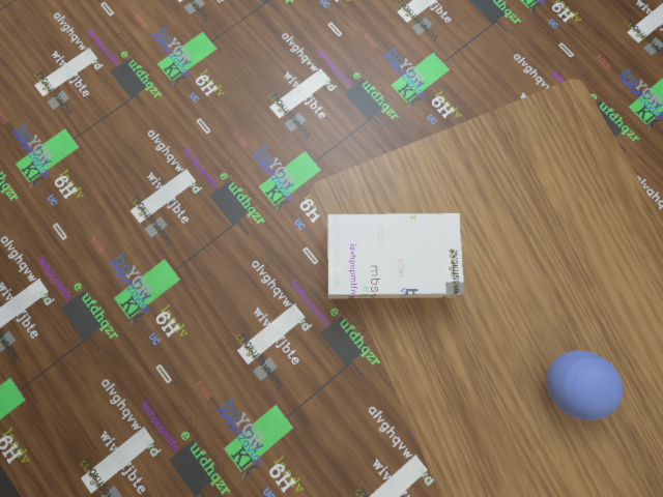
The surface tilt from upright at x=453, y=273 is 90 deg.
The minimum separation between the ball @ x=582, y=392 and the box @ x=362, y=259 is 11.7 cm.
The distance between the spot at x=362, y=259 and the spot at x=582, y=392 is 24.1 cm.
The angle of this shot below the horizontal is 80 deg.
